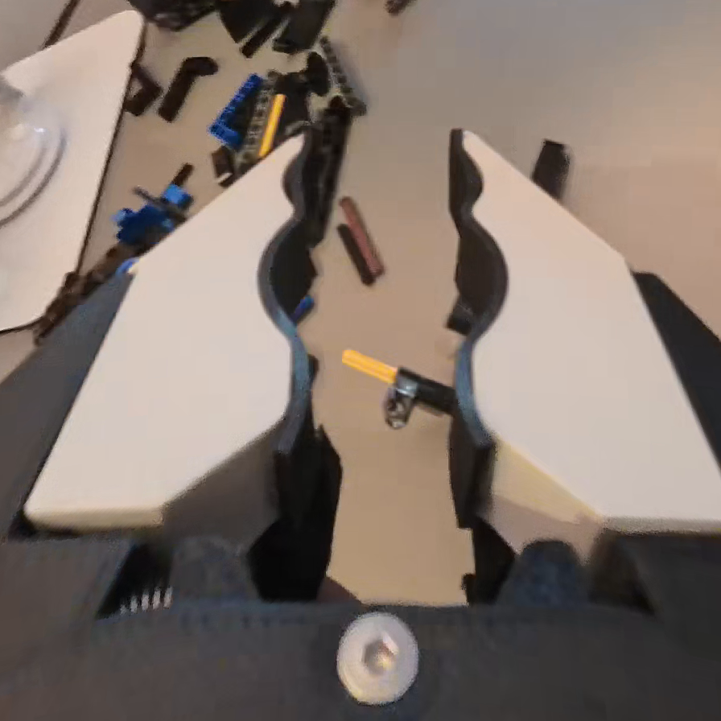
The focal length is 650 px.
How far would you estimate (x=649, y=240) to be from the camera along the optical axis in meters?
0.196

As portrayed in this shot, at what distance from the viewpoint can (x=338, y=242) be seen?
0.261m

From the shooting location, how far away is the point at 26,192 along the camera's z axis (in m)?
0.381

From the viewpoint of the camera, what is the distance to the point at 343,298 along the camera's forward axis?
0.253m

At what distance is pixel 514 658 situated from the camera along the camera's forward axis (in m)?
0.056

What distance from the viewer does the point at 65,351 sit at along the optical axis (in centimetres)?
8.4

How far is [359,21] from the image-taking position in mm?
291

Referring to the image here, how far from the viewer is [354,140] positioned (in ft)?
0.889

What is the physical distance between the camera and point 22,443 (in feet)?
0.246
